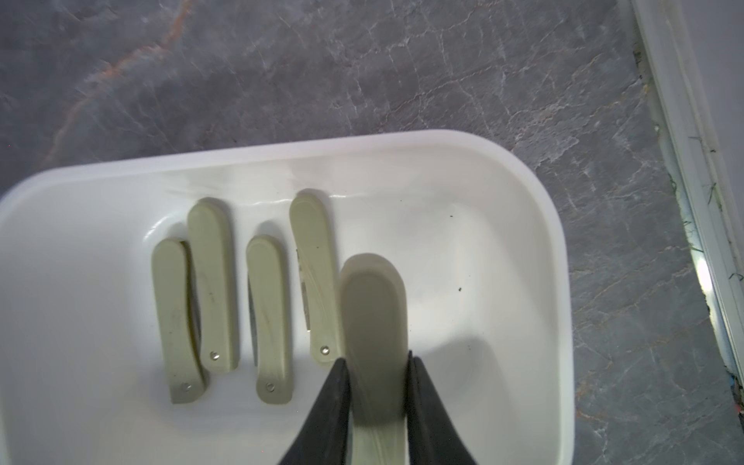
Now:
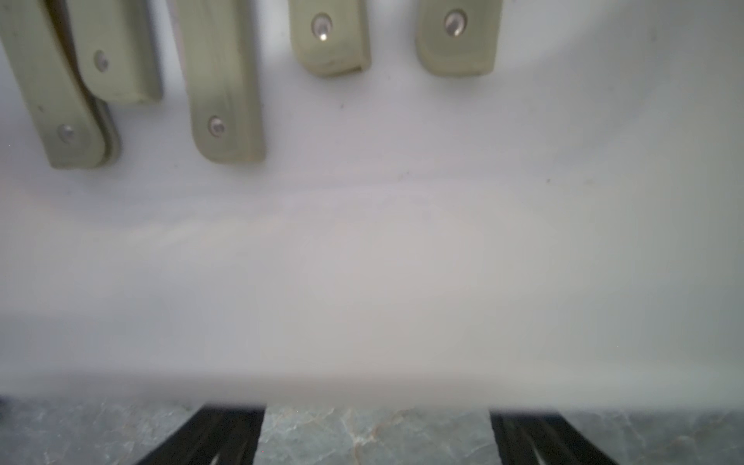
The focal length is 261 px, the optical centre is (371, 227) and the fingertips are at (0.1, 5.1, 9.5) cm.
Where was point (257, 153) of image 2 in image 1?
[288, 399]
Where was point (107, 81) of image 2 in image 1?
[215, 364]
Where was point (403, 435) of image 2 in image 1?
out of view
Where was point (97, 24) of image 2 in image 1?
[213, 342]
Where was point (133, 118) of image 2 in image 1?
[218, 376]
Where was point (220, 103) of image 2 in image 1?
[274, 378]
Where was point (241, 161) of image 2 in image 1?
[280, 402]
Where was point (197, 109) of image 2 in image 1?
[261, 379]
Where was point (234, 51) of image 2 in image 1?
[281, 360]
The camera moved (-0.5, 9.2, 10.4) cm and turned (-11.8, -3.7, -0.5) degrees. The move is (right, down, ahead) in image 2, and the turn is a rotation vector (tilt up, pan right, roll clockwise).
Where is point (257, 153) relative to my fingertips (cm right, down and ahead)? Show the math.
Match in image 1: (288, 399)
Lens distortion: small, but non-square pixels can throw off triangulation
Depth ~ 8.9 cm
Right of the camera = (x - centre x) * depth / focal length = (257 - 371) * 8.9 / 261 = -3.9 cm
Down from the camera = (y - centre y) * depth / focal length = (153 - 227) * 8.9 / 261 = -2.5 cm
Offset = (right, down, depth) - fingertips = (-3.9, -2.5, 8.9) - (0.1, 5.1, 9.5) = (-4.0, -7.6, -0.6) cm
Would closing now pinch that exact spot? no
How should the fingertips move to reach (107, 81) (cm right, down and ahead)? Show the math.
Match in image 1: (215, 364)
Lens distortion: small, but non-square pixels can throw off triangulation
Depth ~ 8.6 cm
Right of the camera ~ -8.8 cm
Down from the camera ~ -4.5 cm
Offset = (right, down, depth) - fingertips = (-8.8, -4.5, 8.6) - (0.1, 5.1, 9.5) = (-8.9, -9.6, -0.9) cm
Would closing now pinch that exact spot? no
